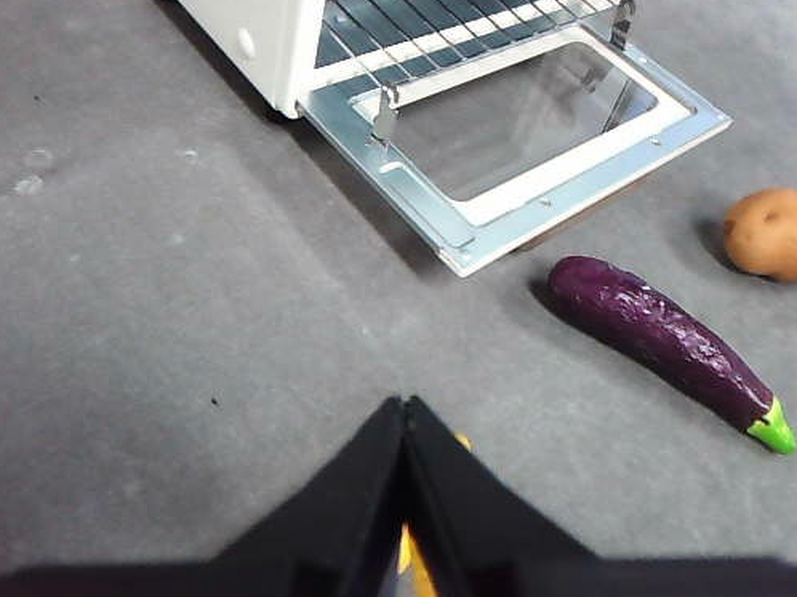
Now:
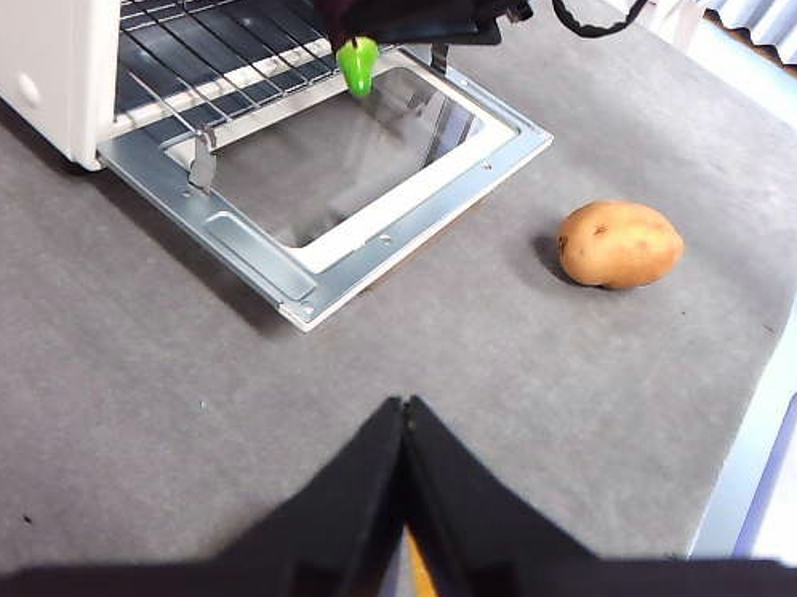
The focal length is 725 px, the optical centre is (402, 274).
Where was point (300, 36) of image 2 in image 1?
[485, 7]
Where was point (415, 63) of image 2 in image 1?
[593, 38]
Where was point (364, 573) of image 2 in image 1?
on the gripper
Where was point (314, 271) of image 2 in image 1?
[475, 223]
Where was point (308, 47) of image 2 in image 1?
[492, 18]
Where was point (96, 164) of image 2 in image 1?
[295, 112]
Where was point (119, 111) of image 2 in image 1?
[318, 67]
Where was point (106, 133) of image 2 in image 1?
[306, 86]
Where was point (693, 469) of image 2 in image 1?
out of view
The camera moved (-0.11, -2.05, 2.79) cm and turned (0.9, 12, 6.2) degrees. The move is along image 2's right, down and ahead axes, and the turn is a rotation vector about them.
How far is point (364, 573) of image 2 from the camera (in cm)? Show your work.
In image 1: it moves with the camera, so can't triangulate
Estimated depth ≈ 8.5 cm
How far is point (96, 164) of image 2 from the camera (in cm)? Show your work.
In image 1: (295, 112)
Lens distortion: small
With the camera's turn undone = (295, 112) rotated by (-0.9, -12, -6.2) degrees = (116, 137)
Parallax in y = 137 - 164 = -27 px
Pixels from centre = 137 - 274 = -137 px
Depth = (focal length · move down - pixels from centre · move ahead) / parallax = (725 · (-2.05) - (-137) · 2.79) / (-27) = (-1486.25 - (-382.23)) / (-27) = -1104.02 / (-27) = 40.9 cm
